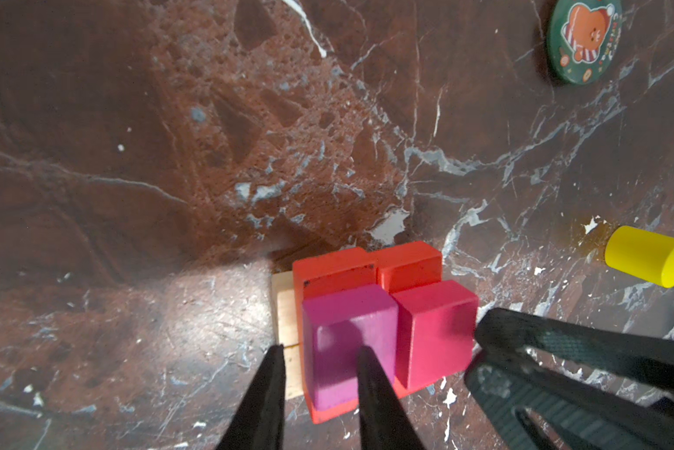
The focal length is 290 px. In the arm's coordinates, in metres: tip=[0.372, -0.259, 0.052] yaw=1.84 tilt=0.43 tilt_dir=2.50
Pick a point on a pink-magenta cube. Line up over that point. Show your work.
Pink-magenta cube: at (434, 326)
Spot straight below the gripper: (322, 367)
Error right in the picture ≈ 0.041 m
Error up in the picture ≈ 0.005 m
Picture right, in the arm's axes = (cos(yaw), sin(yaw)) = (cos(1.84), sin(1.84)) = (-0.266, 0.964)
Picture up, in the arm's axes = (-sin(yaw), cos(yaw)) = (-0.964, -0.266)
Move = error right × picture right + error up × picture up = 0.041 × (-0.266, 0.964) + 0.005 × (-0.964, -0.266) = (-0.016, 0.038) m
Target = tip + move = (0.372, -0.259) + (-0.016, 0.038) = (0.356, -0.221) m
Length of the move = √((-0.016)² + 0.038²) = 0.041 m
Lined up already (within 0.02 m)? 0.041 ≥ 0.02, so no
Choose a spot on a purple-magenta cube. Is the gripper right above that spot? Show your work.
Purple-magenta cube: at (347, 321)
Spot straight below the gripper: (322, 367)
Error right in the picture ≈ 0.008 m
Error up in the picture ≈ 0.014 m
Picture right, in the arm's axes = (cos(yaw), sin(yaw)) = (cos(1.84), sin(1.84)) = (-0.266, 0.964)
Picture up, in the arm's axes = (-sin(yaw), cos(yaw)) = (-0.964, -0.266)
Move = error right × picture right + error up × picture up = 0.008 × (-0.266, 0.964) + 0.014 × (-0.964, -0.266) = (-0.016, 0.004) m
Target = tip + move = (0.372, -0.259) + (-0.016, 0.004) = (0.356, -0.255) m
Length of the move = √((-0.016)² + 0.004²) = 0.016 m
Lined up (within 0.02 m)? 0.016 < 0.02, so yes
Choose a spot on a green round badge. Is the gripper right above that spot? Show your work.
Green round badge: at (585, 29)
Spot straight below the gripper: (322, 367)
Error right in the picture ≈ 0.151 m
Error up in the picture ≈ 0.115 m
Picture right, in the arm's axes = (cos(yaw), sin(yaw)) = (cos(1.84), sin(1.84)) = (-0.266, 0.964)
Picture up, in the arm's axes = (-sin(yaw), cos(yaw)) = (-0.964, -0.266)
Move = error right × picture right + error up × picture up = 0.151 × (-0.266, 0.964) + 0.115 × (-0.964, -0.266) = (-0.151, 0.115) m
Target = tip + move = (0.372, -0.259) + (-0.151, 0.115) = (0.221, -0.144) m
Length of the move = √((-0.151)² + 0.115²) = 0.190 m
Lined up (within 0.02 m)? 0.190 ≥ 0.02, so no
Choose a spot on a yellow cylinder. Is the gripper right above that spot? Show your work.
Yellow cylinder: at (646, 260)
Spot straight below the gripper: (322, 367)
Error right in the picture ≈ 0.229 m
Error up in the picture ≈ -0.008 m, ignoring height (the point only appears above the landing spot because of the viewpoint)
Picture right, in the arm's axes = (cos(yaw), sin(yaw)) = (cos(1.84), sin(1.84)) = (-0.266, 0.964)
Picture up, in the arm's axes = (-sin(yaw), cos(yaw)) = (-0.964, -0.266)
Move = error right × picture right + error up × picture up = 0.229 × (-0.266, 0.964) + (-0.008) × (-0.964, -0.266) = (-0.053, 0.223) m
Target = tip + move = (0.372, -0.259) + (-0.053, 0.223) = (0.319, -0.036) m
Length of the move = √((-0.053)² + 0.223²) = 0.229 m
Lined up (within 0.02 m)? 0.229 ≥ 0.02, so no
